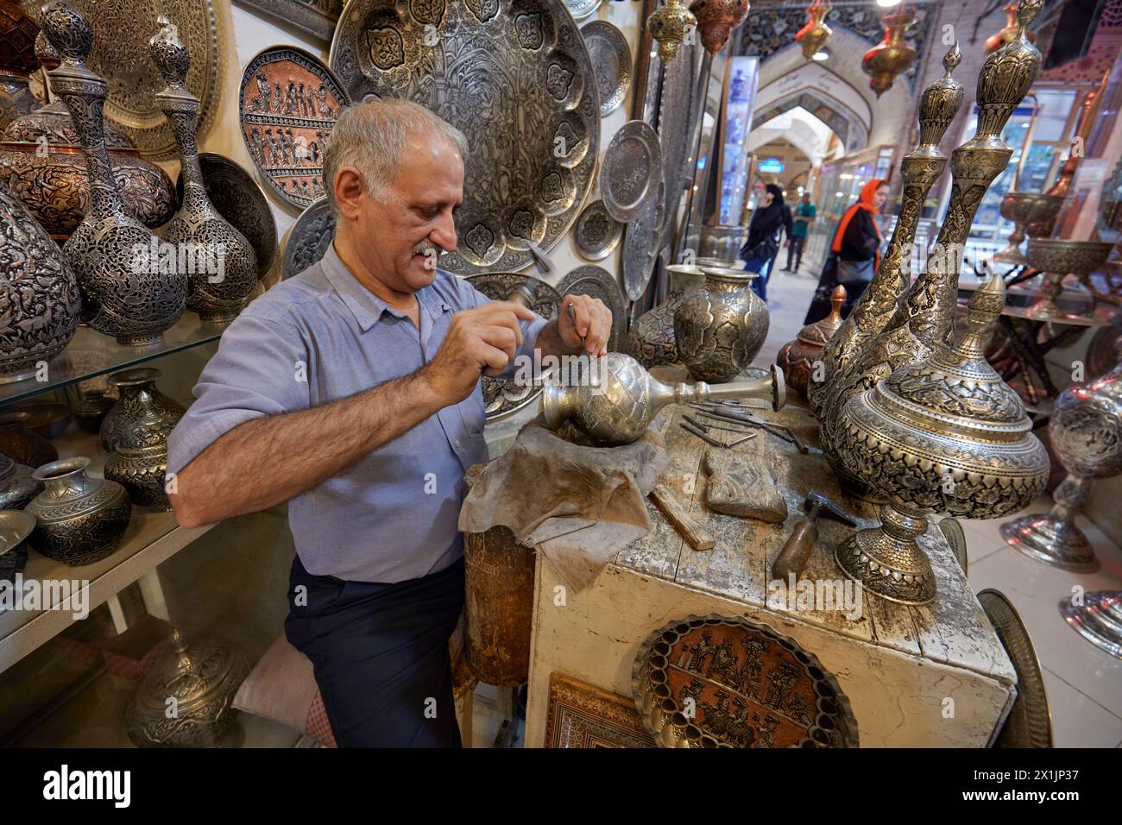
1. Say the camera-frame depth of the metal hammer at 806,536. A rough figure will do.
Roughly 86 cm
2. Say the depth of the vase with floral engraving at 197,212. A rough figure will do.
Roughly 105 cm
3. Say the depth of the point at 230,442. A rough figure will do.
Roughly 76 cm
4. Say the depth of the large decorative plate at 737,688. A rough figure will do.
Roughly 84 cm
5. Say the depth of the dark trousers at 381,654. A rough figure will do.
Roughly 99 cm
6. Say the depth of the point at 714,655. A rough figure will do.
Roughly 84 cm
